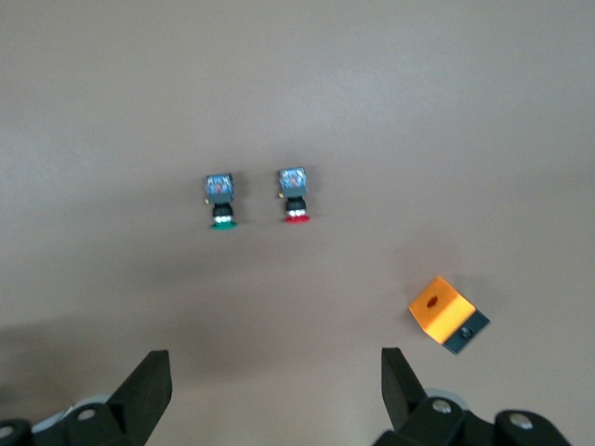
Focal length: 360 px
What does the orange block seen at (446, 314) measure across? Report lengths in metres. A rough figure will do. Approx. 0.09 metres.
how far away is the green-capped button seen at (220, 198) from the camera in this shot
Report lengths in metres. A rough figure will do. Approx. 0.50 metres.
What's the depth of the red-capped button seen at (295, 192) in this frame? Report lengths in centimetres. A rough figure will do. Approx. 50 centimetres.
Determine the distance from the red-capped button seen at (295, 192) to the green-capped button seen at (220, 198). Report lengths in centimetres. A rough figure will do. Approx. 10 centimetres.
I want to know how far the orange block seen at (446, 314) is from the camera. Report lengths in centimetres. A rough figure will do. Approx. 50 centimetres.
